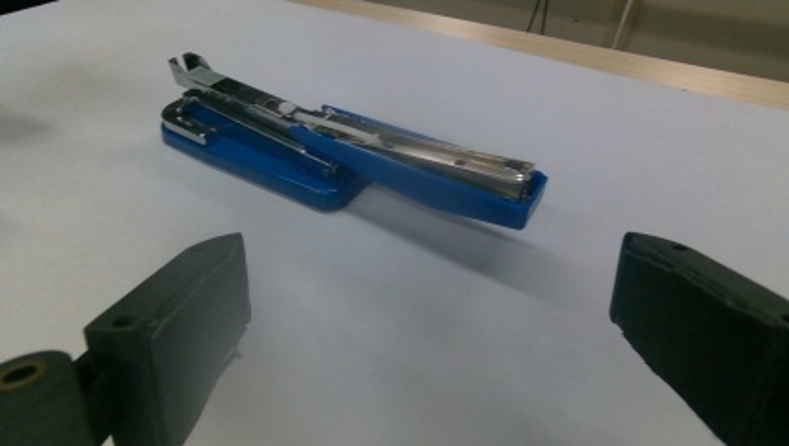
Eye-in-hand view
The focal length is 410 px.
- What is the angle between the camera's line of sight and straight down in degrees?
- 45°
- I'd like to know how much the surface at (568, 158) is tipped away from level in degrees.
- 0°
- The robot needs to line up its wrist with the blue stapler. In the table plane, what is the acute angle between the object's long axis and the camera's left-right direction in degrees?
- 31°
